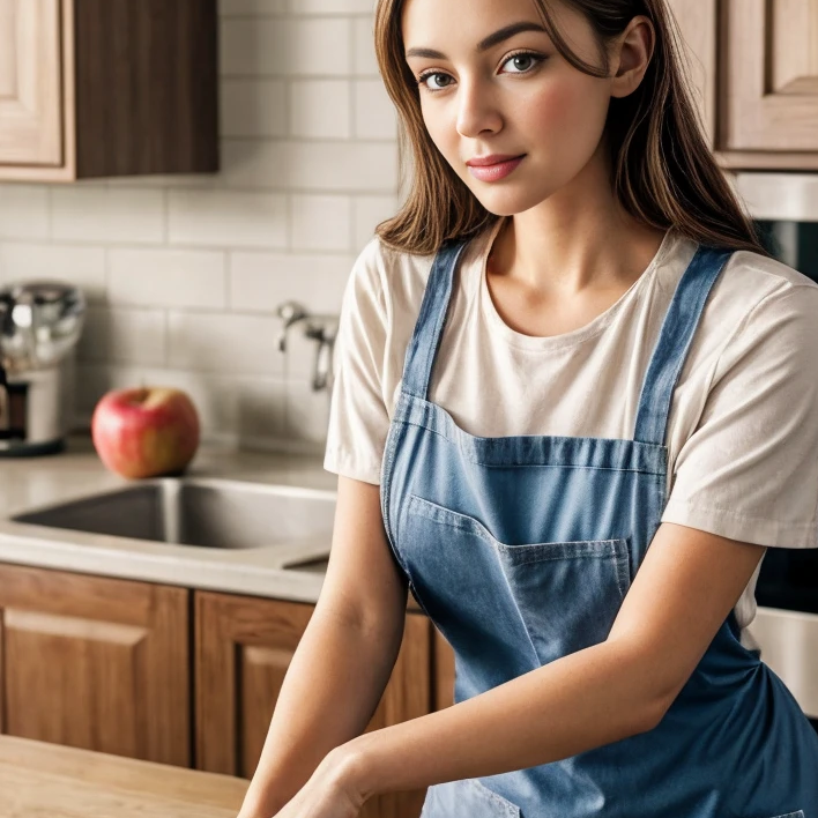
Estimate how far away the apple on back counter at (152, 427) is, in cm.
301.8
